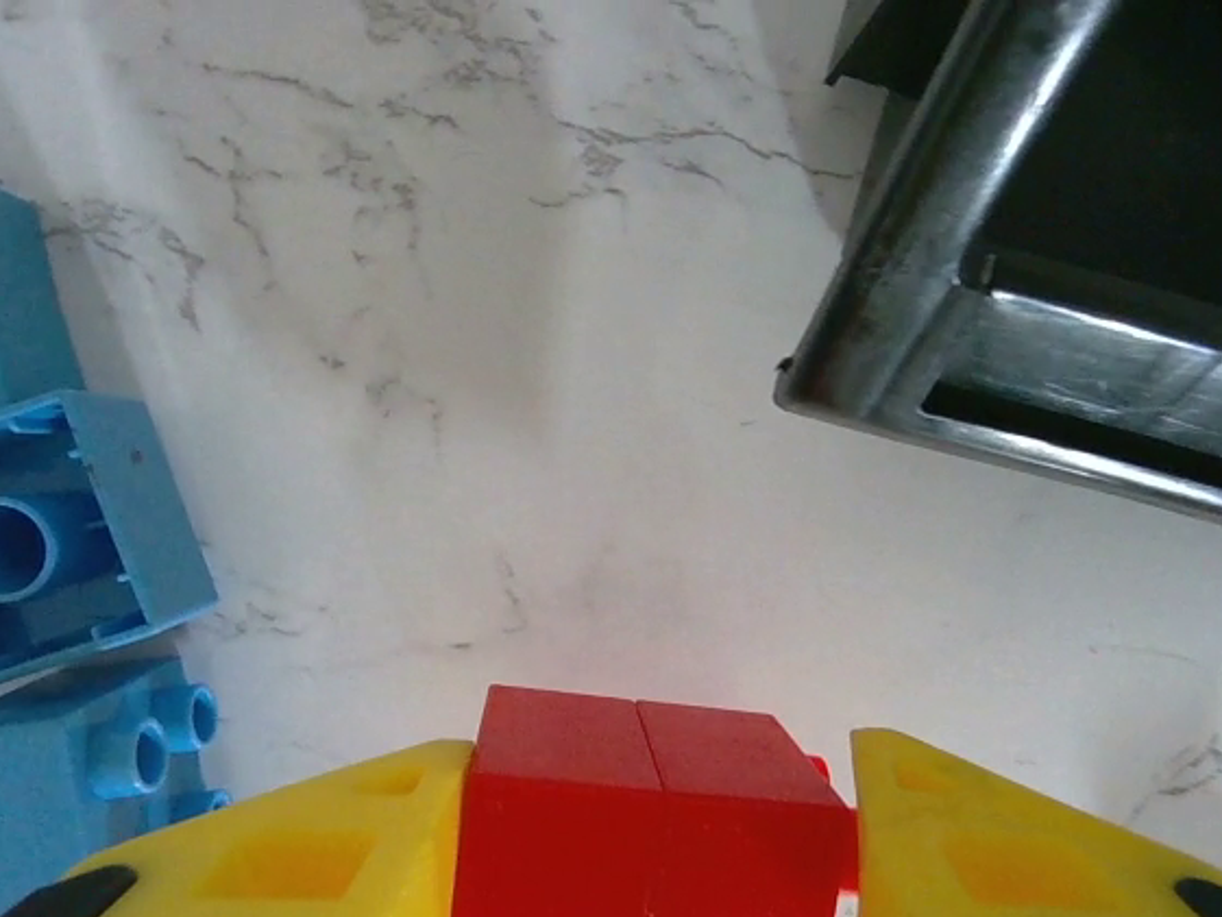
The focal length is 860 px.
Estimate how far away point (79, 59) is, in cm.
12.1
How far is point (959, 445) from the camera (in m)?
0.104
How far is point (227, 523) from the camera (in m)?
0.128
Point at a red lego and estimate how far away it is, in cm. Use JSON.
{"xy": [759, 844], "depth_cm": 8.4}
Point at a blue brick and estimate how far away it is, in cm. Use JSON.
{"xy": [75, 560], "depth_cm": 10.9}
